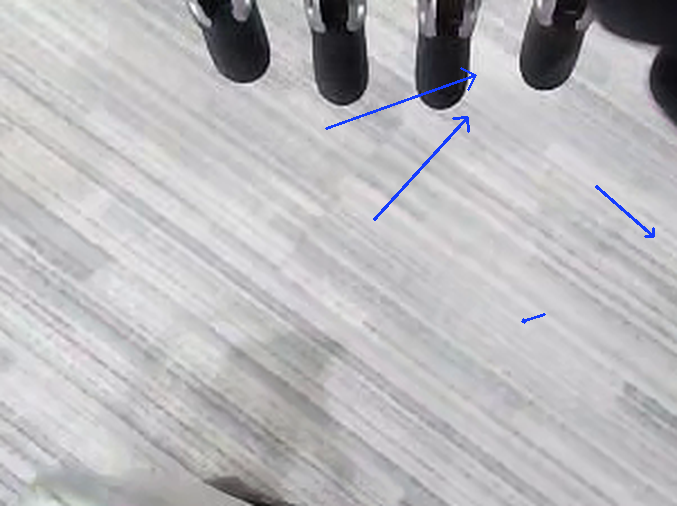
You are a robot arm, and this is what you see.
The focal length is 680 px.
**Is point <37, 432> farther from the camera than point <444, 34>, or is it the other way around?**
Point <37, 432> is deeper.

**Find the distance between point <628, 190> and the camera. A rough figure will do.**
Point <628, 190> sits about 61 cm away.

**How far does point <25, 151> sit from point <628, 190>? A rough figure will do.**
About 54 cm.

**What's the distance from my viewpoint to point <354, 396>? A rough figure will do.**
Roughly 56 cm.

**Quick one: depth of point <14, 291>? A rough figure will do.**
It's about 58 cm away.

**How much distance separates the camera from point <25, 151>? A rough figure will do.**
Around 62 cm.

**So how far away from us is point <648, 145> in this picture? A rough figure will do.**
62 cm from the camera.

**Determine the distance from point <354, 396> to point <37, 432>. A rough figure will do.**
roughly 24 cm

